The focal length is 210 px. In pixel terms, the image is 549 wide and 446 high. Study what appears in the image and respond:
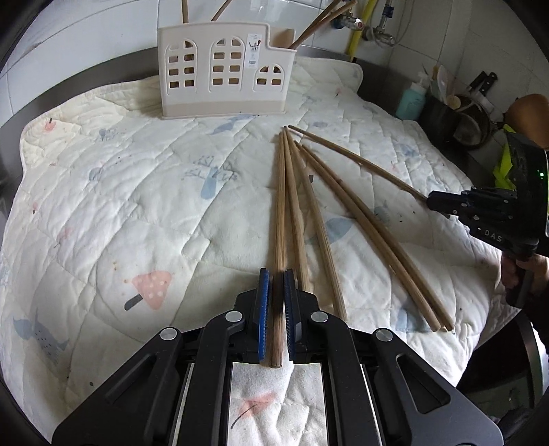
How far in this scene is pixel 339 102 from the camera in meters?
0.399

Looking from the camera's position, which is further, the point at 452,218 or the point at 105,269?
the point at 452,218

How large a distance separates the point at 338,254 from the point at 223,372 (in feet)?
0.379

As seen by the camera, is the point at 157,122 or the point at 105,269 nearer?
the point at 105,269

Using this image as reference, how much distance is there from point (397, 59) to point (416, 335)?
0.738 metres

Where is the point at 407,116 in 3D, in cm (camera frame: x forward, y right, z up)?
(44.0, 35.4, 28.5)

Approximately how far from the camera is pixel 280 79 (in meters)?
0.255

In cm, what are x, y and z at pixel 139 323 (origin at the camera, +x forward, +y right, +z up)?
(9.4, -8.0, -5.9)

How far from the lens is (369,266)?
5.65 inches

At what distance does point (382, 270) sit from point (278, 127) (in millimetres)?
214

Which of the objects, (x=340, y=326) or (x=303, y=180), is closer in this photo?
(x=340, y=326)

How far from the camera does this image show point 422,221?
0.606ft

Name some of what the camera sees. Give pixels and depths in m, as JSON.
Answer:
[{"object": "quilted mat", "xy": [120, 191], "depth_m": 0.154}, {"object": "white utensil holder", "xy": [223, 69], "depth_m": 0.219}]

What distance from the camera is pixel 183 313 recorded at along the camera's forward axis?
10.5 centimetres

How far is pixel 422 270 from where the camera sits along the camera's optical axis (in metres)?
0.146

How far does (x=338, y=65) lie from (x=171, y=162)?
1.475 ft

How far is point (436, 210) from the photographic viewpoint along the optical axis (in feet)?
0.637

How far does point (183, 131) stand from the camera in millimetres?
231
